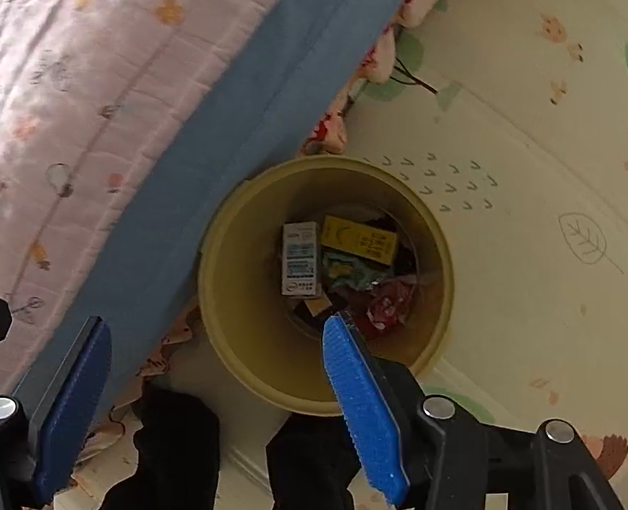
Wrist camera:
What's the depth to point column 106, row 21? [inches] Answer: 9.1 inches.
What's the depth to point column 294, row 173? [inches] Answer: 19.5 inches.
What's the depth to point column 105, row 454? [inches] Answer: 30.8 inches.
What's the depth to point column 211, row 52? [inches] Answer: 10.2 inches.
